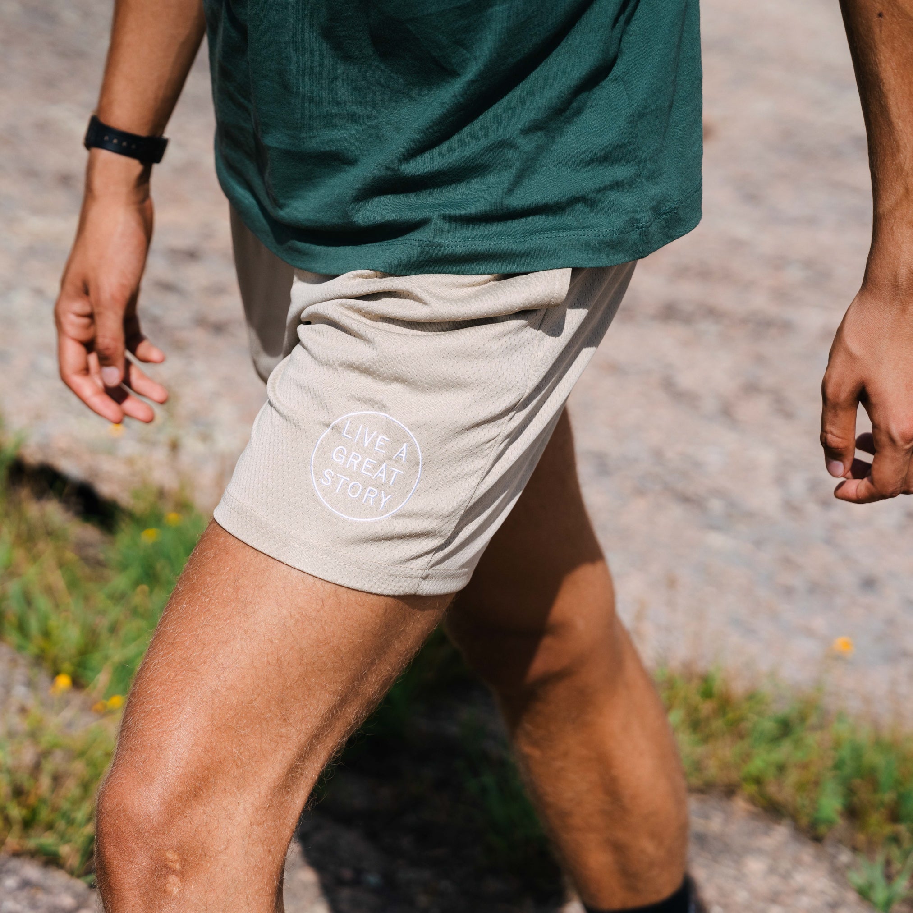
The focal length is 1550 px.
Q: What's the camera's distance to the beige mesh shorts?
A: 94 cm
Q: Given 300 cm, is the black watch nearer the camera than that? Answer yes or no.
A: Yes
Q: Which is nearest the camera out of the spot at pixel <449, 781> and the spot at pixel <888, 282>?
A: The spot at pixel <888, 282>
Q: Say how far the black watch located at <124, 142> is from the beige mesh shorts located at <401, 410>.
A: 44 cm
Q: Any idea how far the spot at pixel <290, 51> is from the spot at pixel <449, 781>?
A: 91 cm
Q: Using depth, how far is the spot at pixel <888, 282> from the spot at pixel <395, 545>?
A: 36 cm
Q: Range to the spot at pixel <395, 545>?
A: 93 cm
